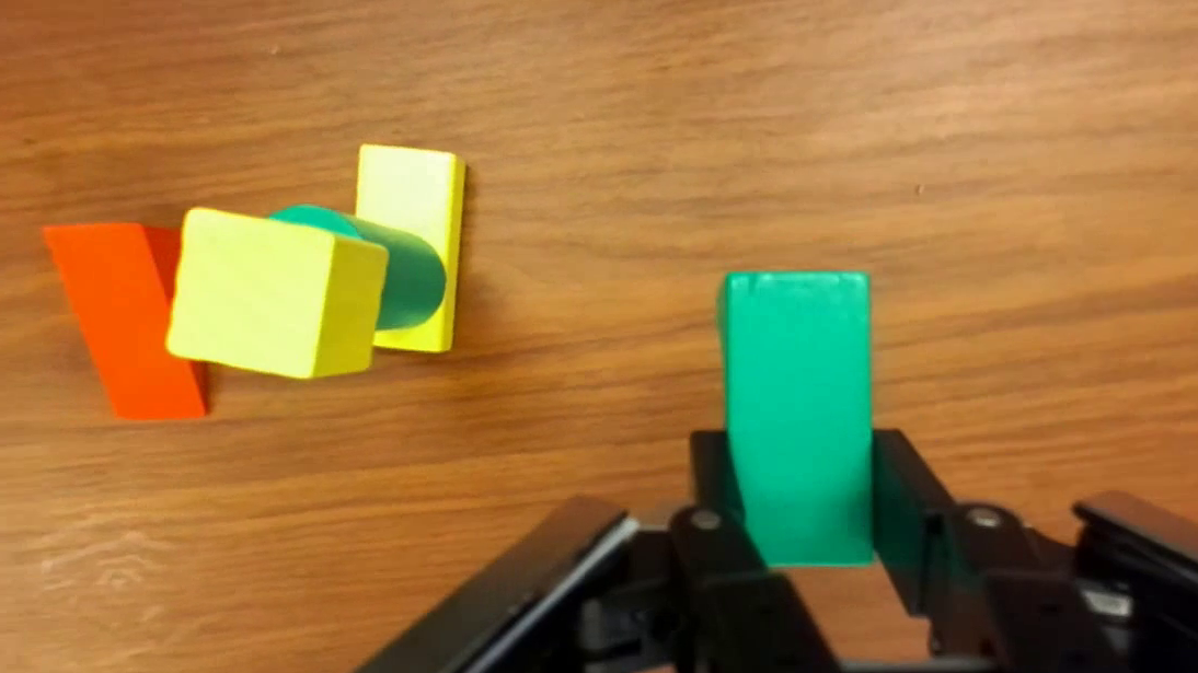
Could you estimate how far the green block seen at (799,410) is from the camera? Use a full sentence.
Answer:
The green block seen at (799,410) is at a depth of 0.16 m.
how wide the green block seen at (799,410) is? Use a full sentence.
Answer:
A grasp on the green block seen at (799,410) requires a jaw opening of about 0.03 m.
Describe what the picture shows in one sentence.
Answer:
A black gripper holds a green rectangular block over a wood-grain surface, with yellow, green and orange-red blocks grouped to the left.
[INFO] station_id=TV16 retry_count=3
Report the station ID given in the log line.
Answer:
TV16
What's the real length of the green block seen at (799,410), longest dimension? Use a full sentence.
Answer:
The overall length of the green block seen at (799,410) works out to 0.06 m.
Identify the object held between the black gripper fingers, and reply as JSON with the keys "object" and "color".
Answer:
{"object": "rectangular block", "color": "green"}
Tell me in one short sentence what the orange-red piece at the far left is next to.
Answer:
The orange-red piece is next to a yellow block.
